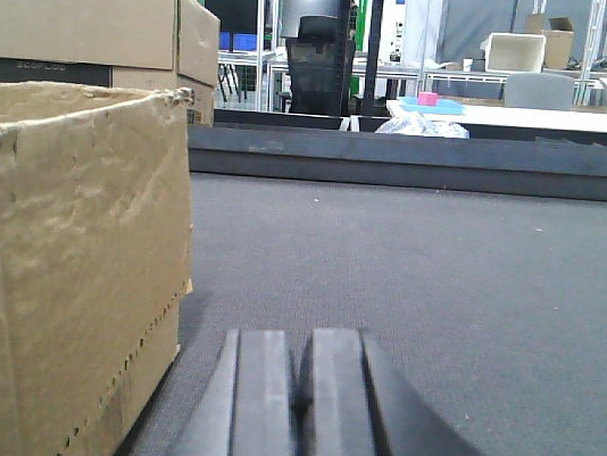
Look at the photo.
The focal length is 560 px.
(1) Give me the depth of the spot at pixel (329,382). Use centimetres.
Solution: 9.4 centimetres.
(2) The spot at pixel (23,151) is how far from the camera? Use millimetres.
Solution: 184 millimetres.
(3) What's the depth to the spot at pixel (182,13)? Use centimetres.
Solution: 96.4 centimetres.
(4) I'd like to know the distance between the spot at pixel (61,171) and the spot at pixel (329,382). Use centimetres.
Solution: 15.9 centimetres.
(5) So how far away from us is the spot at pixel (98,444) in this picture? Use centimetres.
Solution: 27.3 centimetres.
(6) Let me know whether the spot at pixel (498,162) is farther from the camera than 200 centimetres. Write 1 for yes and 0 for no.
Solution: 0
